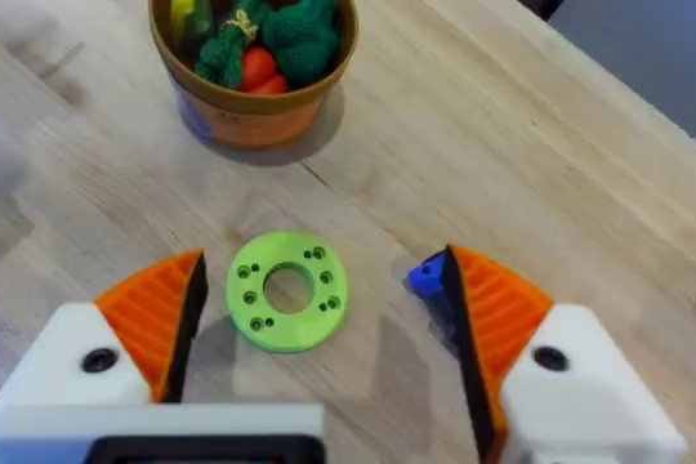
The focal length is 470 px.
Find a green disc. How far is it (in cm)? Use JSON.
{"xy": [282, 249], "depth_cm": 34.7}
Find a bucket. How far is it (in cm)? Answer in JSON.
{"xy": [242, 120], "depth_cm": 32.0}
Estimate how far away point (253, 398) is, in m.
0.329
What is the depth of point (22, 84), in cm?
36.9
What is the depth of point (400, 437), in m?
0.340
